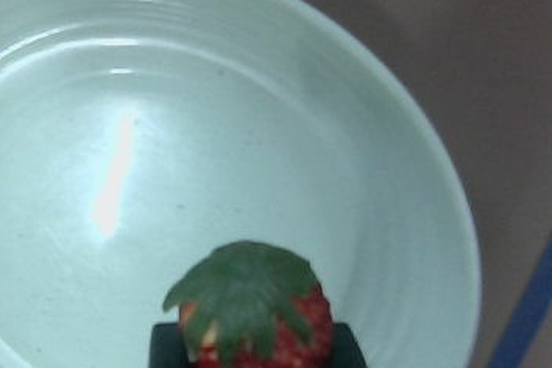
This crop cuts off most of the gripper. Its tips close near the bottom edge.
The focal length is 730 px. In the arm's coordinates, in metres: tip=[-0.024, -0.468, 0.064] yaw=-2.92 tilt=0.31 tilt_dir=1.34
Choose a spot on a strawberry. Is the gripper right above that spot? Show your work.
Strawberry: at (250, 328)
Spot straight below the gripper: (274, 216)
Gap right in the image ≈ 0.001 m
Gap up in the image ≈ 0.027 m (measured in the arm's xy plane; from this camera angle, the point appears below the landing spot)
Image right, in the arm's axes = (cos(yaw), sin(yaw)) = (cos(-2.92), sin(-2.92)) = (-0.976, -0.220)
Image up, in the arm's axes = (-sin(yaw), cos(yaw)) = (0.220, -0.976)
Move = gap right · image right + gap up · image up = 0.001 · (-0.976, -0.220) + 0.027 · (0.220, -0.976) = (0.005, -0.027) m
Target = tip + move = (-0.024, -0.468) + (0.005, -0.027) = (-0.019, -0.495) m
Length of the move = √(0.005² + (-0.027)²) = 0.027 m
Lined up (within 0.02 m)? 0.027 ≥ 0.02, so no
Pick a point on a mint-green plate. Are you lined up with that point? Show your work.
Mint-green plate: at (35, 206)
Spot straight below the gripper: (274, 216)
Gap right in the image ≈ -0.075 m
Gap up in the image ≈ -0.002 m
Image right, in the arm's axes = (cos(yaw), sin(yaw)) = (cos(-2.92), sin(-2.92)) = (-0.976, -0.220)
Image up, in the arm's axes = (-sin(yaw), cos(yaw)) = (0.220, -0.976)
Move = gap right · image right + gap up · image up = -0.075 · (-0.976, -0.220) + (-0.002) · (0.220, -0.976) = (0.073, 0.018) m
Target = tip + move = (-0.024, -0.468) + (0.073, 0.018) = (0.049, -0.450) m
Length of the move = √(0.073² + 0.018²) = 0.075 m
Lined up (within 0.02 m)? 0.075 ≥ 0.02, so no
